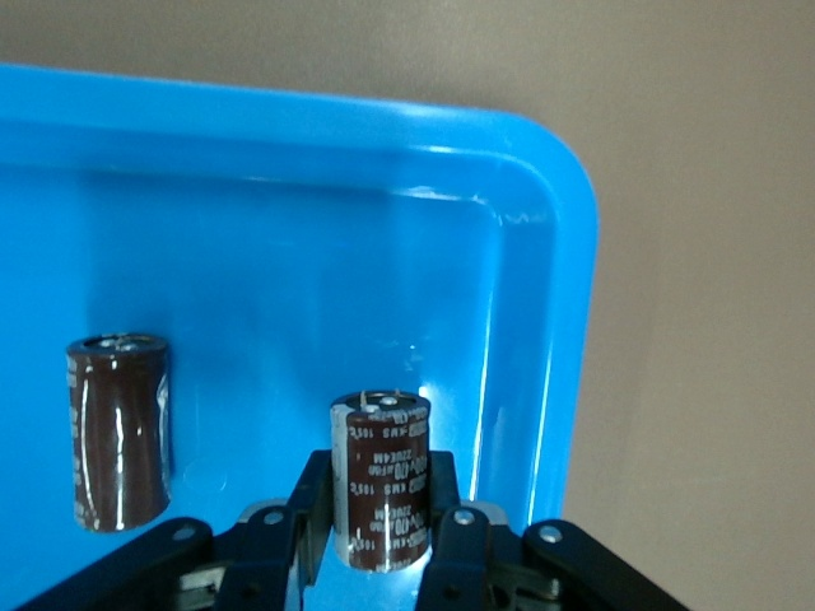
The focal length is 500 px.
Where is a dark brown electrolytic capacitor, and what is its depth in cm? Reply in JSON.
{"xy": [378, 465], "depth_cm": 13.4}
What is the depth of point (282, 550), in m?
0.103
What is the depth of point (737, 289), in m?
0.202
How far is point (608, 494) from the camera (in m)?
0.213
